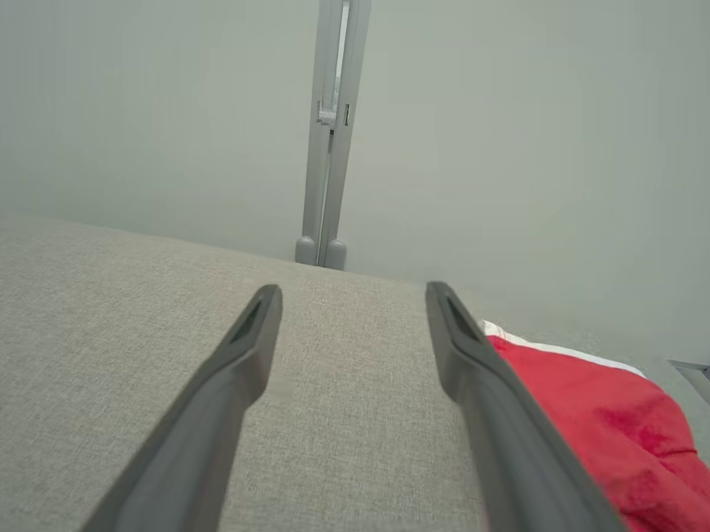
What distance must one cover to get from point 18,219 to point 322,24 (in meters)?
0.481

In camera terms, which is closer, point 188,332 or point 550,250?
point 188,332

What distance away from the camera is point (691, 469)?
218mm

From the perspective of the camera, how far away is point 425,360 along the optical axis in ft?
0.966

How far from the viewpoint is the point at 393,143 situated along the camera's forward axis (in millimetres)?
616

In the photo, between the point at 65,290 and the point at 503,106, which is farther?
the point at 503,106

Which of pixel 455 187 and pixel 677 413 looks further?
pixel 455 187

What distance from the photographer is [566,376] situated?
0.820ft

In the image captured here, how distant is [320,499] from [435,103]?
57.1 cm

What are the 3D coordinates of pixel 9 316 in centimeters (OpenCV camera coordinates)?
(-25.4, 3.7, 25.1)

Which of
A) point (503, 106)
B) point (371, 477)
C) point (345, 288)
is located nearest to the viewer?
point (371, 477)

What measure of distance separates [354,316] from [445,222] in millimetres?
405

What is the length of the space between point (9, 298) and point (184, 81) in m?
0.450

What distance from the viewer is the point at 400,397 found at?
10.08 inches

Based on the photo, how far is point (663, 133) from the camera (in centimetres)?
60.0

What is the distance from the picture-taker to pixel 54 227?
1.237 feet

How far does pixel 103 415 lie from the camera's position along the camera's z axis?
202mm

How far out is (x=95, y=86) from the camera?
1.906 feet

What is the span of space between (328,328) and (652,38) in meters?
0.654

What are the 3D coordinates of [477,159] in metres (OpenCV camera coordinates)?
(0.207, -0.179, 0.624)

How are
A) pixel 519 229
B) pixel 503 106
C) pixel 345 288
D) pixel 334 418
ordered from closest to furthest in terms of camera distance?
pixel 334 418
pixel 345 288
pixel 503 106
pixel 519 229

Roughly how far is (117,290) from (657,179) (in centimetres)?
81.2

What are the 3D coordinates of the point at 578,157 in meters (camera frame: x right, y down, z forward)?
(0.374, -0.182, 0.618)
